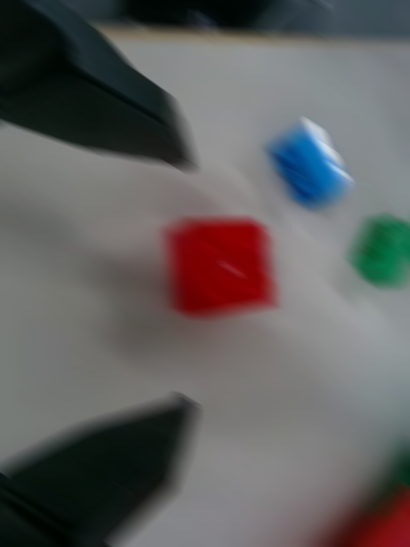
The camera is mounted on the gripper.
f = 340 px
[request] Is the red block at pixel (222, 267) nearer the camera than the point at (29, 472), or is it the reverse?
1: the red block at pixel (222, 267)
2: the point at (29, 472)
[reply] 2
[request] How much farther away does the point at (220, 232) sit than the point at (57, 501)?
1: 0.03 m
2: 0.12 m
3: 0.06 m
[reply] 3
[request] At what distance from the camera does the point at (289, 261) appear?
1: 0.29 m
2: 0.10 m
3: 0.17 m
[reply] 3
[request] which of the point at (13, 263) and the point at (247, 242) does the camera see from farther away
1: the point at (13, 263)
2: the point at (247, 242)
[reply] 2
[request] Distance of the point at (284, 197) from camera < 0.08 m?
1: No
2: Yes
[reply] 1
